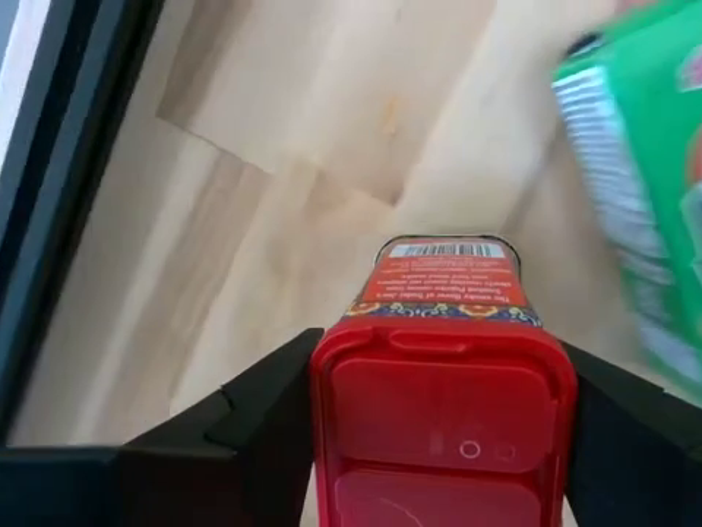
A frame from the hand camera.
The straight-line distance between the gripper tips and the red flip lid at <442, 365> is 3.2 cm.
